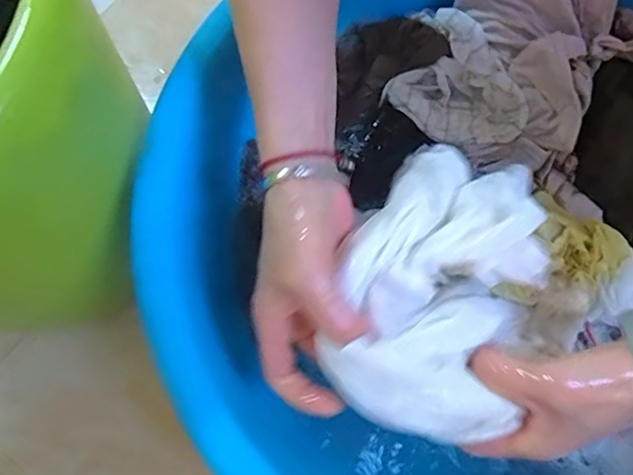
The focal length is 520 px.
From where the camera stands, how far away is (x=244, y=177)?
1.456 feet

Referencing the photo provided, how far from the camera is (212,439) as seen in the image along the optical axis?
1.142 ft

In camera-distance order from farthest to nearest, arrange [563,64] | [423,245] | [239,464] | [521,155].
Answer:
[521,155] > [563,64] > [239,464] > [423,245]

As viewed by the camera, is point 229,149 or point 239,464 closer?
point 239,464

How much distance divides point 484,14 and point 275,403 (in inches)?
13.78

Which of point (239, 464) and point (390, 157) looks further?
point (390, 157)

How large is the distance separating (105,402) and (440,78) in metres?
0.401

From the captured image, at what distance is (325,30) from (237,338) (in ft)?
0.740

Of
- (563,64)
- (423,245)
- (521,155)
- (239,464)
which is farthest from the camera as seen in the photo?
(521,155)

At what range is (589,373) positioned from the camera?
281 millimetres

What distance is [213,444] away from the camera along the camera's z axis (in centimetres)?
34.7

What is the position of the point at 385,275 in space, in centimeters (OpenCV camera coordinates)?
(3.9, 2.2, 29.8)

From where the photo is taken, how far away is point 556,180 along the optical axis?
40.9cm

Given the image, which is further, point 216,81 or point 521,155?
point 521,155

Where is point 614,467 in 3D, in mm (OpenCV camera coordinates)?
(219, 168, 381)

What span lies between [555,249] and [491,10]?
0.205m

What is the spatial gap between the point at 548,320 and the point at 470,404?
0.115 metres

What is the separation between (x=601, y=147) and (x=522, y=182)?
8.5 centimetres

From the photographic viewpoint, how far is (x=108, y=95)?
0.311m

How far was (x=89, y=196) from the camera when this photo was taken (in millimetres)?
328

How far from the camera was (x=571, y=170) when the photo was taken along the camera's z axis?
16.37 inches

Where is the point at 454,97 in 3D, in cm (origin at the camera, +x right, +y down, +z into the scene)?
(11.8, -11.9, 44.4)

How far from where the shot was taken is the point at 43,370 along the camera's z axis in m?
0.463
